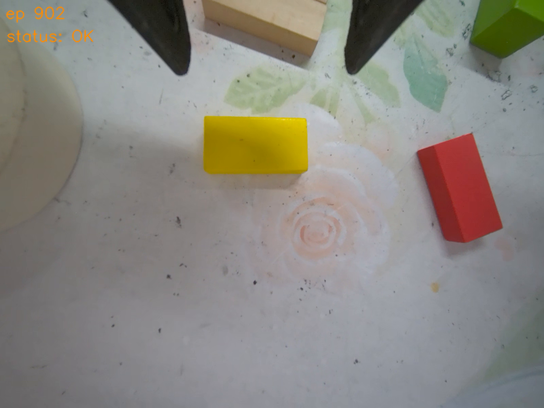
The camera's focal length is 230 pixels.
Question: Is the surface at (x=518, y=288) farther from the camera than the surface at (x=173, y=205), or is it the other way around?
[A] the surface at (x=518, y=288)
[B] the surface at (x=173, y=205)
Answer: [A] the surface at (x=518, y=288)

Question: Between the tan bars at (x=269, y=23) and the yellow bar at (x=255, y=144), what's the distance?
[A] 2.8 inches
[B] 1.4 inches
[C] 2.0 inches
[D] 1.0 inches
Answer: [A] 2.8 inches

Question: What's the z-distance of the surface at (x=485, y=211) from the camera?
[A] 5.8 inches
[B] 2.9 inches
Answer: [A] 5.8 inches

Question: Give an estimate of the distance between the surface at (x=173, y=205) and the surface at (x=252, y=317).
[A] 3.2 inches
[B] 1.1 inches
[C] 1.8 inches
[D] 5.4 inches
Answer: [A] 3.2 inches

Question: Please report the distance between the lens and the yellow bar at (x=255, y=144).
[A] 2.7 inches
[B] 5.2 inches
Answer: [B] 5.2 inches

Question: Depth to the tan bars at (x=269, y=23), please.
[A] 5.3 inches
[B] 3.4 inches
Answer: [A] 5.3 inches

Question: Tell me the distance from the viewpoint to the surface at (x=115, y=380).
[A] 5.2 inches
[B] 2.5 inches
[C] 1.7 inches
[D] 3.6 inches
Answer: [A] 5.2 inches

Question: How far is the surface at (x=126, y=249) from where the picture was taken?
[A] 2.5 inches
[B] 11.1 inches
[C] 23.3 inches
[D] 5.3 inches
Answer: [D] 5.3 inches

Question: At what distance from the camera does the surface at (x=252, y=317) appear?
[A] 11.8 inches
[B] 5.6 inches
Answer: [B] 5.6 inches

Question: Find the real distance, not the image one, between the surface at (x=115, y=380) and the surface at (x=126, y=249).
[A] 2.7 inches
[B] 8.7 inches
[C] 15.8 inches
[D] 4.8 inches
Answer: [A] 2.7 inches

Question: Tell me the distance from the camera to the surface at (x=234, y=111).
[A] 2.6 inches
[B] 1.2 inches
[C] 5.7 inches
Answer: [C] 5.7 inches

